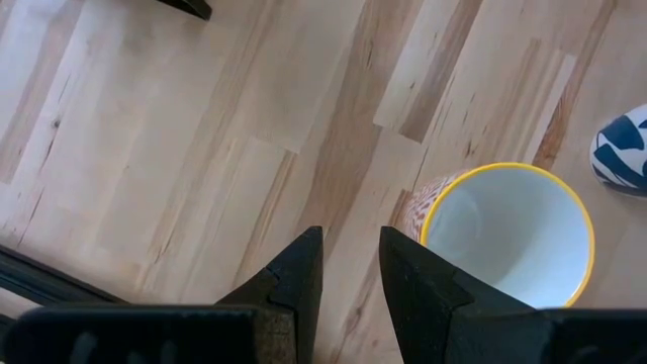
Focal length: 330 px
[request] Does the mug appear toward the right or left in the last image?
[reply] right
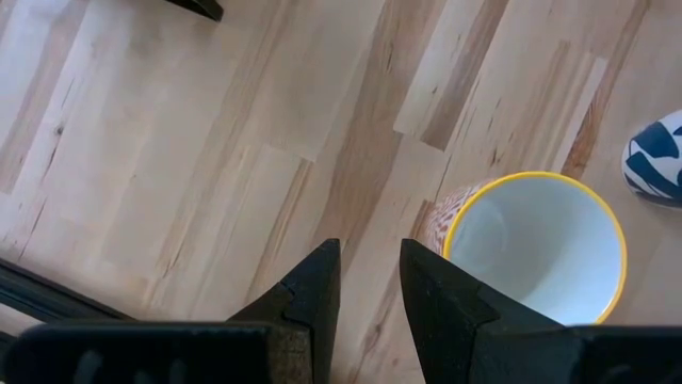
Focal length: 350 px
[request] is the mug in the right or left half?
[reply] right
